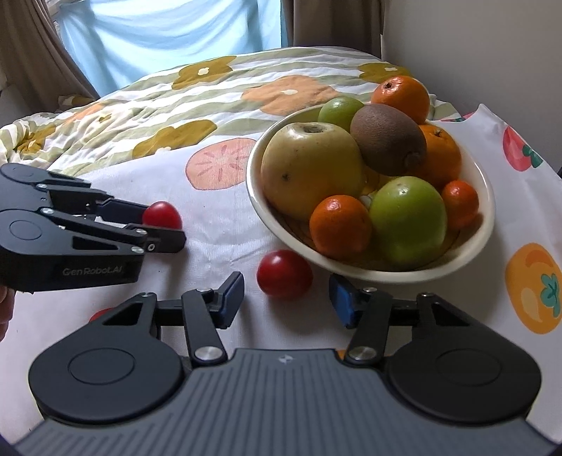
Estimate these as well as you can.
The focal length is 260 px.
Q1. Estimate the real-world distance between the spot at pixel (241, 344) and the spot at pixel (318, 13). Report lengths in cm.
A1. About 143.1 cm.

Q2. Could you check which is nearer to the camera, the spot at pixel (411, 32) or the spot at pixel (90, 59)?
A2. The spot at pixel (411, 32).

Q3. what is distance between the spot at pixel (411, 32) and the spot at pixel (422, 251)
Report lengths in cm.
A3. About 121.1 cm.

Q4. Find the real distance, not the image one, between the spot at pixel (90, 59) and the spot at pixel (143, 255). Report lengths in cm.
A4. About 170.4 cm.

